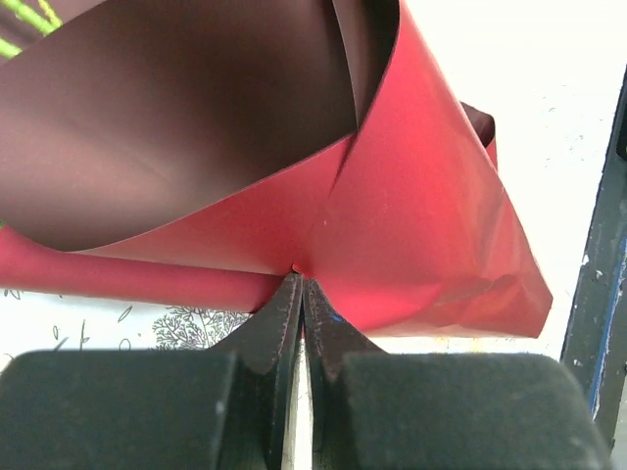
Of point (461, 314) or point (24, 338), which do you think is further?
point (461, 314)

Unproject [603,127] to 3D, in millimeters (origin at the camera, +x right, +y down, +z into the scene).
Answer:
(299, -111, 380)

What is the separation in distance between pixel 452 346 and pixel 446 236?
150mm

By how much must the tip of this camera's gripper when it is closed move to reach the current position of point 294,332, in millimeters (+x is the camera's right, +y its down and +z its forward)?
(-1, 5, -56)

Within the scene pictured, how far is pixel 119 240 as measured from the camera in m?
0.12

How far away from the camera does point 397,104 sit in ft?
0.38

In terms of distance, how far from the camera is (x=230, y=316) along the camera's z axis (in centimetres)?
19.3

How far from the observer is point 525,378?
0.03 meters

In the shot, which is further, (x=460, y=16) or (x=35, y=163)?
(x=460, y=16)

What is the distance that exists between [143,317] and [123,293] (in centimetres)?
3.1

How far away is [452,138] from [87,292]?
14.7 centimetres

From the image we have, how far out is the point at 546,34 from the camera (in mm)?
329

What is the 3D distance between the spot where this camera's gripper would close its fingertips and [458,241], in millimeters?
68

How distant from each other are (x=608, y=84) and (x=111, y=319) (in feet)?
1.60

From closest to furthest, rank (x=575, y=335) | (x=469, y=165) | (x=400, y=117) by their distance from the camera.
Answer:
1. (x=400, y=117)
2. (x=469, y=165)
3. (x=575, y=335)

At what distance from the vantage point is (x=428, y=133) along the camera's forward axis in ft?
0.42

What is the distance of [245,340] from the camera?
0.08m

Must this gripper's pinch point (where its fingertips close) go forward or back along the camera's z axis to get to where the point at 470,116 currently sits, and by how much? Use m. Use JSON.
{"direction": "forward", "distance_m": 0.097}

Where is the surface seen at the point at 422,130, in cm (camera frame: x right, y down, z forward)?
(3.9, -3.6, 12.7)

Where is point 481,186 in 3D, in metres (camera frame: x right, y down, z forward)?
(0.074, -0.022, 0.162)

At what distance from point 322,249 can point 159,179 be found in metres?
0.06

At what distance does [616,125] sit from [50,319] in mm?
511

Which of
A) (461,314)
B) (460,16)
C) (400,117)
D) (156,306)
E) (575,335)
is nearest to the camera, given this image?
(400,117)

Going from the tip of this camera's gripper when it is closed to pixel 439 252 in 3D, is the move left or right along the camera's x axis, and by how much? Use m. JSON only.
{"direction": "right", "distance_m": 0.055}

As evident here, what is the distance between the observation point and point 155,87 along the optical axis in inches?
5.02

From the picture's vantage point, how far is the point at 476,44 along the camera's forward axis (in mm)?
284

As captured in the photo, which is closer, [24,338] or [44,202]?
[44,202]
